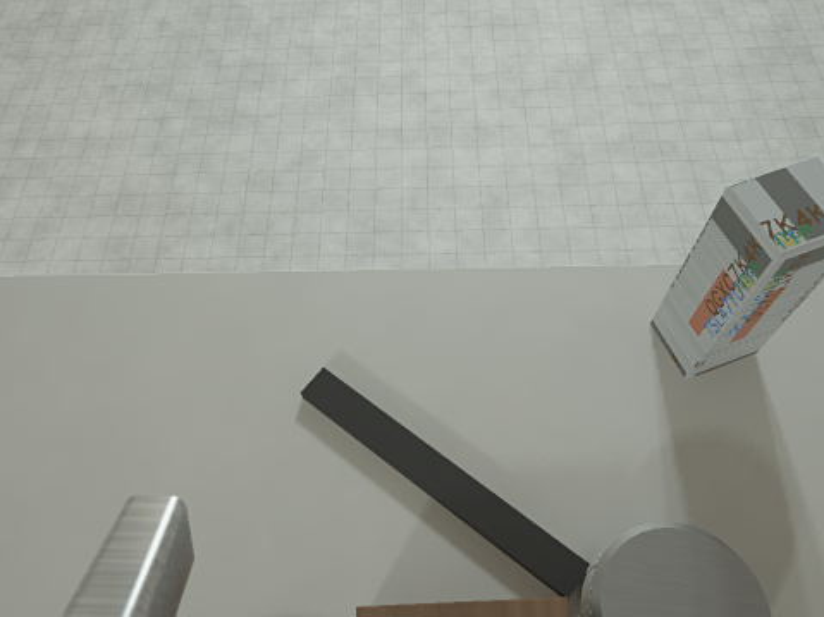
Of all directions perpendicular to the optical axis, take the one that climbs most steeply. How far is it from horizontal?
29 degrees
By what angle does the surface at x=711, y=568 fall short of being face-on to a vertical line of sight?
0 degrees
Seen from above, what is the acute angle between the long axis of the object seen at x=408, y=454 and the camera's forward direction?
50 degrees
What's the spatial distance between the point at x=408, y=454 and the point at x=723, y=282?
7.6 inches
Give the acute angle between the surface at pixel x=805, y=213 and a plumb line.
90 degrees
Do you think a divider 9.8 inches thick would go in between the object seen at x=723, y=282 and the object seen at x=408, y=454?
Nope
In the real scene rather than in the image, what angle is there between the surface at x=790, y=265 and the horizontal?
90 degrees
